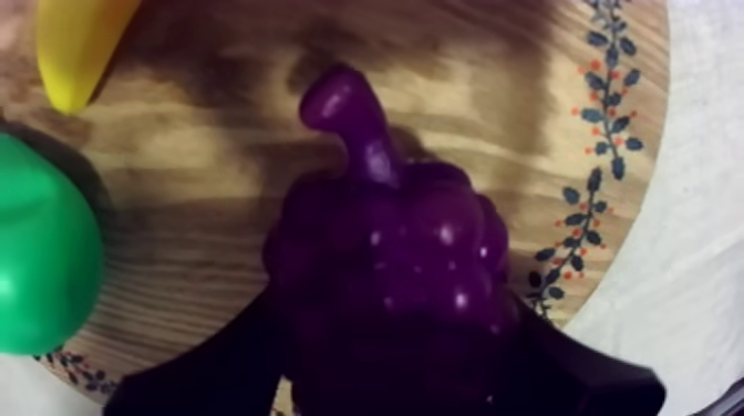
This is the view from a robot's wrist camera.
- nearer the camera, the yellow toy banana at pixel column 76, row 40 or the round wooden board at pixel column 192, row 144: the yellow toy banana
